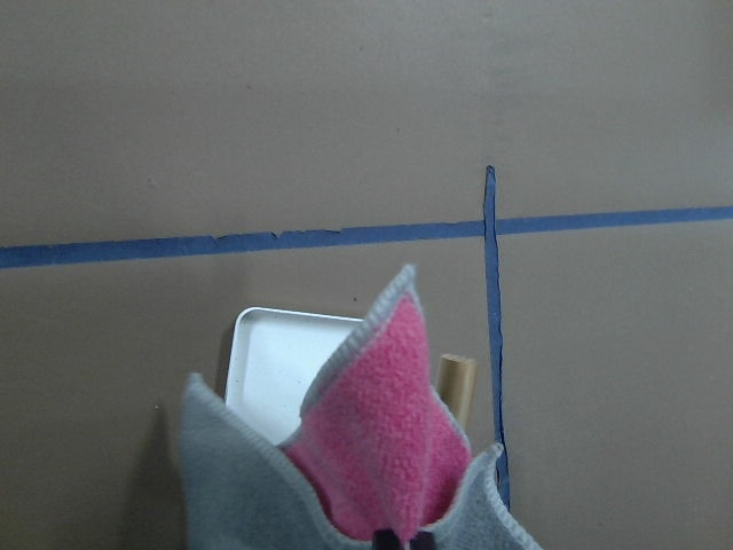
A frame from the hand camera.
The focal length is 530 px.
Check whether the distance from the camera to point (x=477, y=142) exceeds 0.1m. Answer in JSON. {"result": true}
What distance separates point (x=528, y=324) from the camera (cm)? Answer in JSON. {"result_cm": 34.8}
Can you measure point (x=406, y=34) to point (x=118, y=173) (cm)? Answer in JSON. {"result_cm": 17.7}
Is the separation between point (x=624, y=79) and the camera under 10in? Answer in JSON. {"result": false}
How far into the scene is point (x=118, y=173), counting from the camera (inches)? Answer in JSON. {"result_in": 10.4}
